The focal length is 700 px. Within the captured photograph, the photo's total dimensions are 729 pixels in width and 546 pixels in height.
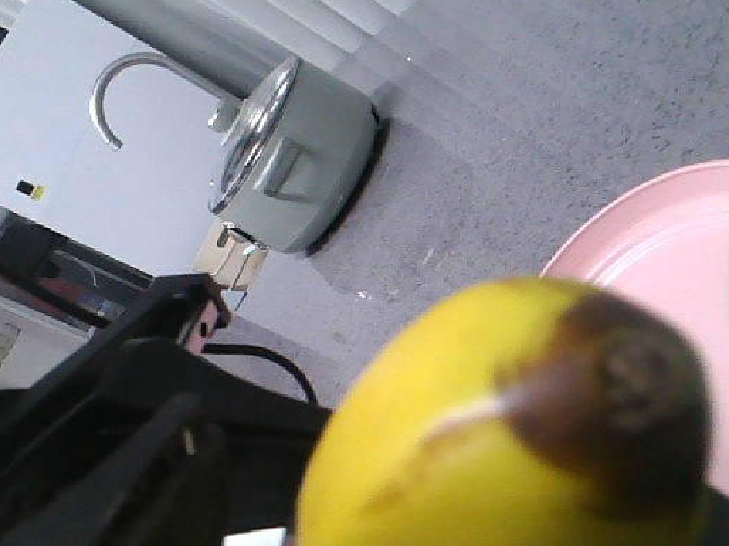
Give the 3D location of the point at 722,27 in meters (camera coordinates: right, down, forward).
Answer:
(0.213, -0.146, 0.415)

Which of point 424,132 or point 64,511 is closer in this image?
point 64,511

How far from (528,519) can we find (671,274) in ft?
1.061

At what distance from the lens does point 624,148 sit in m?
0.443

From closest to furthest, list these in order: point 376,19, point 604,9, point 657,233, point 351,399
point 351,399 → point 657,233 → point 604,9 → point 376,19

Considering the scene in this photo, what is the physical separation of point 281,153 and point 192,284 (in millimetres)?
642

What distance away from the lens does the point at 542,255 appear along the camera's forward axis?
1.530 feet

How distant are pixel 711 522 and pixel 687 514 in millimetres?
12

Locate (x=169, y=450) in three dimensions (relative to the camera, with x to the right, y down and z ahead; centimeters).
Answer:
(-2.6, 2.4, 9.4)

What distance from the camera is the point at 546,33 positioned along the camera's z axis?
0.623 metres

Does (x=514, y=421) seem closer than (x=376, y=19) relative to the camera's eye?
Yes

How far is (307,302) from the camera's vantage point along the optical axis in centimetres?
85.9

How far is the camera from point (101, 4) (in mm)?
1730

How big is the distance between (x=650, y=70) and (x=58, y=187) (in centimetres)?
173.2

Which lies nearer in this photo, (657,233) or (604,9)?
(657,233)

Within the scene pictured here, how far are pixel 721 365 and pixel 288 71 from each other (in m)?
0.699

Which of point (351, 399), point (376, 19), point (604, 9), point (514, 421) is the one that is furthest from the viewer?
point (376, 19)

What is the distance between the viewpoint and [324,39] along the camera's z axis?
1345mm

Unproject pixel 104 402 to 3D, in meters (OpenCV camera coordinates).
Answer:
(-0.058, 0.029, 0.157)

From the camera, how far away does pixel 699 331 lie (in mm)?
324

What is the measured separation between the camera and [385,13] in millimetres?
1172

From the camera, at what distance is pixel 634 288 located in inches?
14.60

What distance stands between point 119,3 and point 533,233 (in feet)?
4.977
